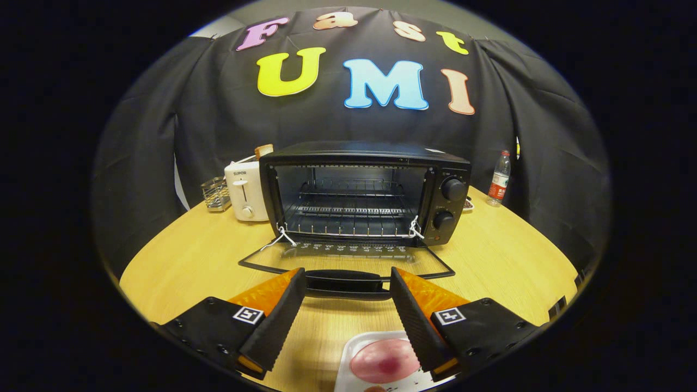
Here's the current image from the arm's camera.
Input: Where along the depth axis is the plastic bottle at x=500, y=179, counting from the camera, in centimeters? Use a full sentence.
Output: The distance between the lens and the plastic bottle at x=500, y=179 is 44.5 centimeters.
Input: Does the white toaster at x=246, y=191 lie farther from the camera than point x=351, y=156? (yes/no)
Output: yes
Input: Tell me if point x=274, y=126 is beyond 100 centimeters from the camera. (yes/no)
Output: no
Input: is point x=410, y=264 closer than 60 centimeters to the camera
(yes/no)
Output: yes
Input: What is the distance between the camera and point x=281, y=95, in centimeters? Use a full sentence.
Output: The estimated depth of point x=281, y=95 from the camera is 59.3 centimeters.
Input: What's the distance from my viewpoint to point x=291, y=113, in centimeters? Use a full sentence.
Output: From where the picture was taken, point x=291, y=113 is about 63.5 centimeters away.
